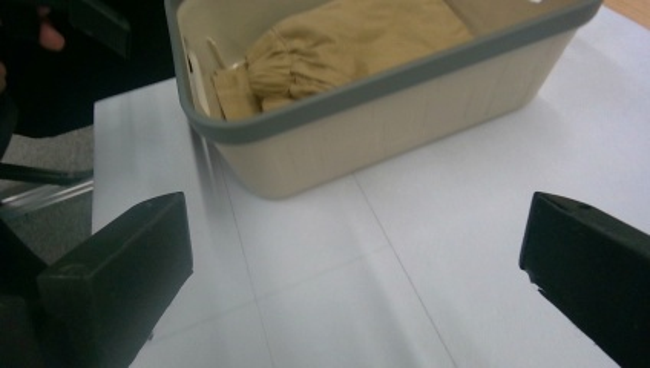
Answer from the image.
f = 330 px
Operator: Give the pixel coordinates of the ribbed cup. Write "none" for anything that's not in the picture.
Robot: none
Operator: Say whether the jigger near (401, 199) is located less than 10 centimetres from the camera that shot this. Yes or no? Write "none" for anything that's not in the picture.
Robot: none
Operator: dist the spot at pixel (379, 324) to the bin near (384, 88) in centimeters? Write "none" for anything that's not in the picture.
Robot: 13.3
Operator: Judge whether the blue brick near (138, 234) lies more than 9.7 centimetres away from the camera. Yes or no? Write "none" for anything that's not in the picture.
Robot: none
